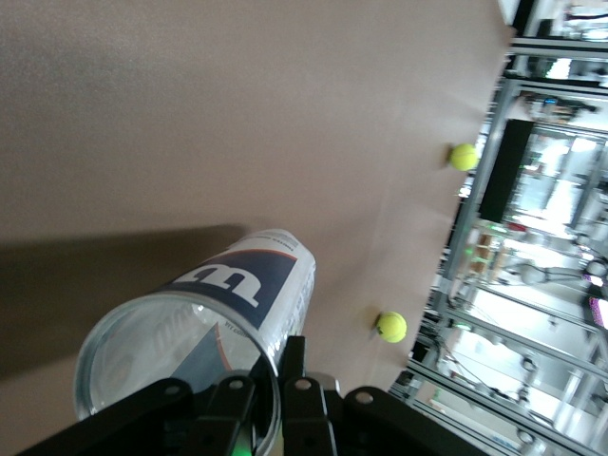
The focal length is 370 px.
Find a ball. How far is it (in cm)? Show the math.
Pixel: (391, 325)
Opposite edges: (378, 320), (405, 333)
Span in pixels = √((405 − 378)² + (333 − 320)²) = 30 px
True span ≈ 6.3 cm
Depth = focal length × true span / span in pixels = 370 × 6.3 / 30 = 77.7 cm
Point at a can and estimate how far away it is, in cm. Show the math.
Pixel: (229, 313)
Opposite edges: (106, 316), (288, 335)
Span in pixels = √((288 − 106)² + (335 − 316)²) = 183 px
True span ≈ 7.2 cm
Depth = focal length × true span / span in pixels = 370 × 7.2 / 183 = 14.6 cm
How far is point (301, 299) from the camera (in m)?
0.204
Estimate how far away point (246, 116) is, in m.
0.285
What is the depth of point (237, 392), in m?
0.112
